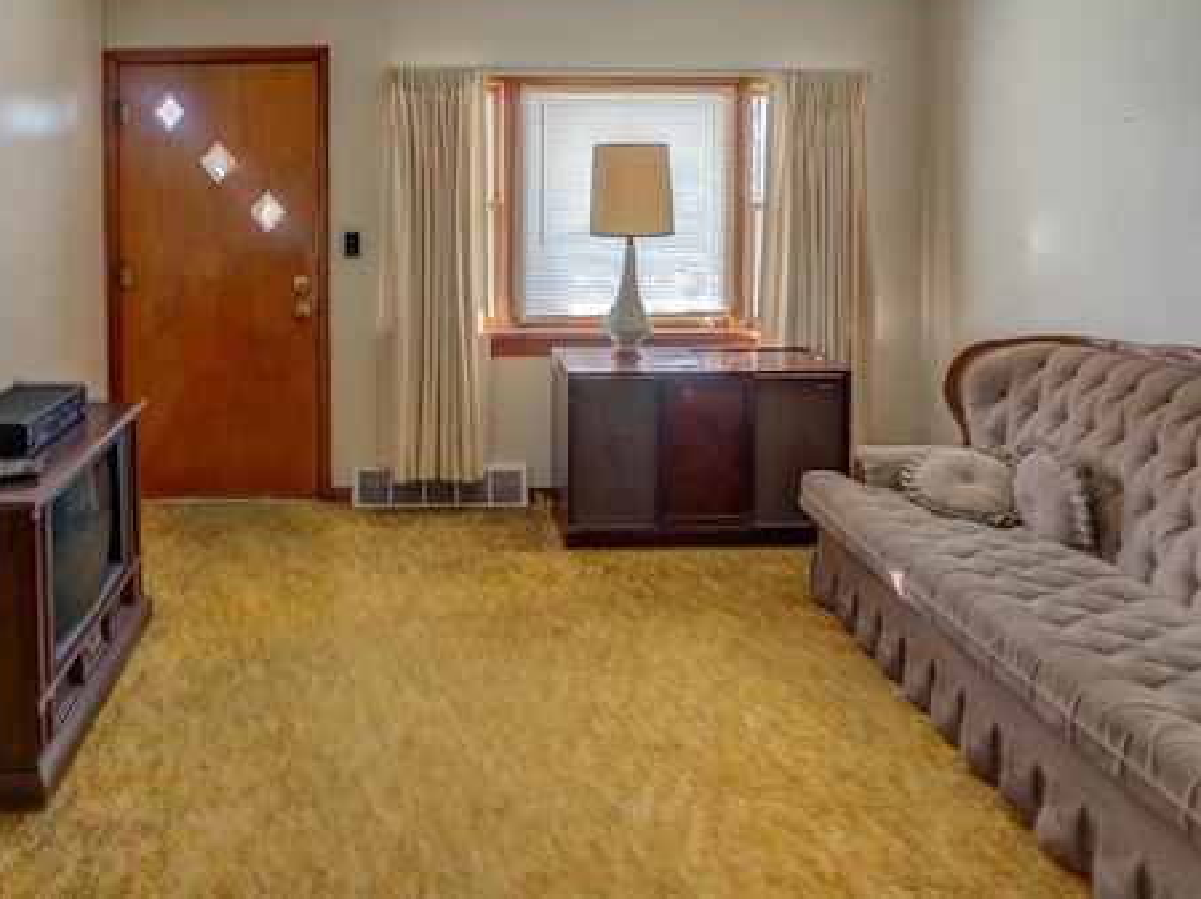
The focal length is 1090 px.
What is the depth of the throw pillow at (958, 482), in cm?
339.8
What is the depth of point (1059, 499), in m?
3.145
